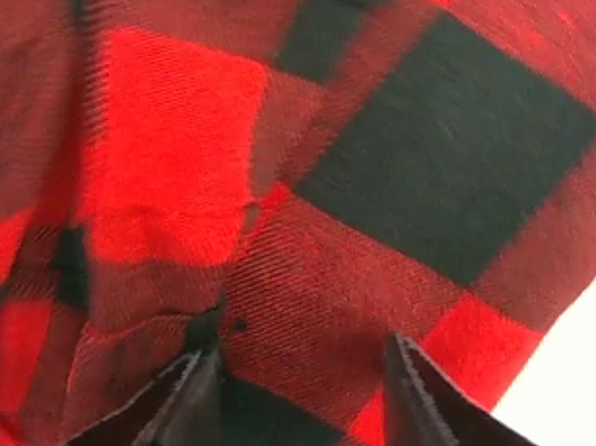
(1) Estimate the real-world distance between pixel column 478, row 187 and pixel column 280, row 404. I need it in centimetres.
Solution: 5.7
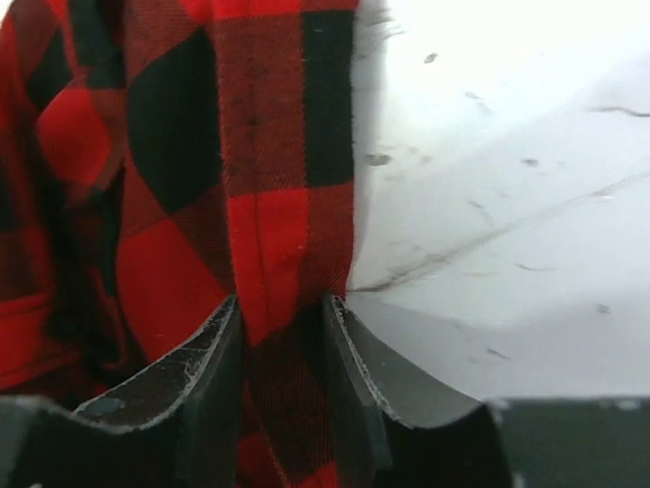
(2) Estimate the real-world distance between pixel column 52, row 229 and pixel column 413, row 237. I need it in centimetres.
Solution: 12.7
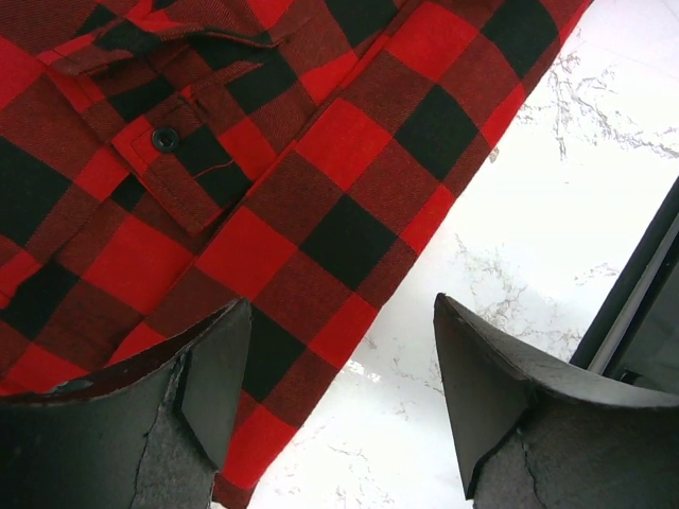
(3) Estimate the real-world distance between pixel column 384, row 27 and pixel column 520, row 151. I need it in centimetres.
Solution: 11.8
